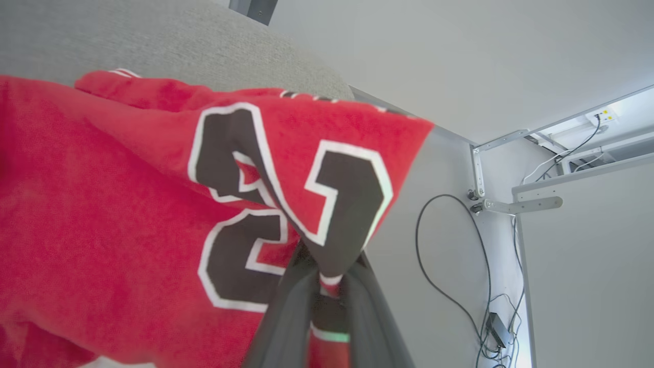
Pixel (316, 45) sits 63.2 cm from the camera.
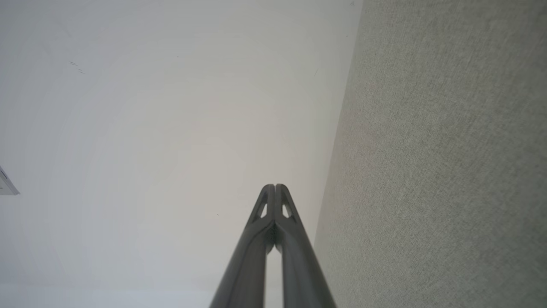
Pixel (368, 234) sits 25.1 cm from the camera.
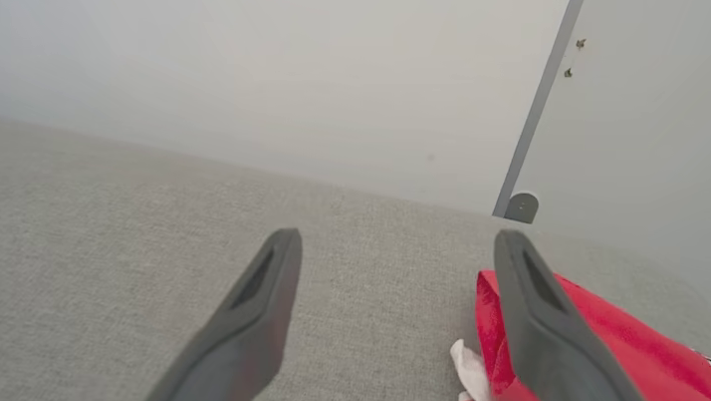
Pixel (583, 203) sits 74.1 cm from the camera.
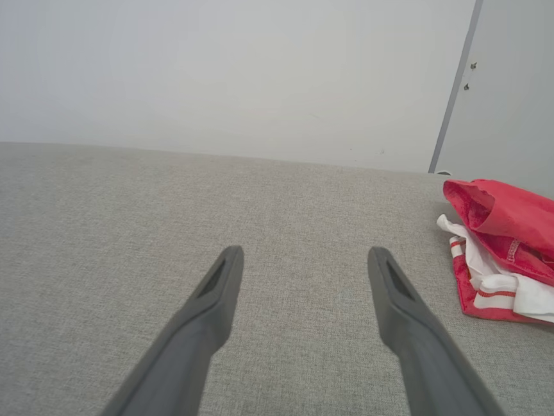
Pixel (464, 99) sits 63.2 cm from the camera.
